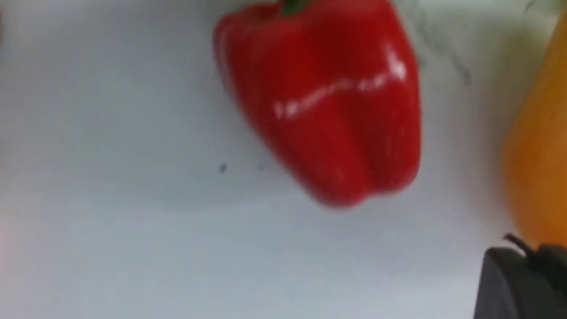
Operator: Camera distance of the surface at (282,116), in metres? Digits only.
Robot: 0.222
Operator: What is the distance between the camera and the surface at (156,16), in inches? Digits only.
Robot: 11.2
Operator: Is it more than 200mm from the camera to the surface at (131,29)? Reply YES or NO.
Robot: YES
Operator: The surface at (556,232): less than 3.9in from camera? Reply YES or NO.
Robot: NO
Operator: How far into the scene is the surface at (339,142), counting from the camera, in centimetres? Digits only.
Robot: 22.9
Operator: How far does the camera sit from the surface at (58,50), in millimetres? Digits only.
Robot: 277
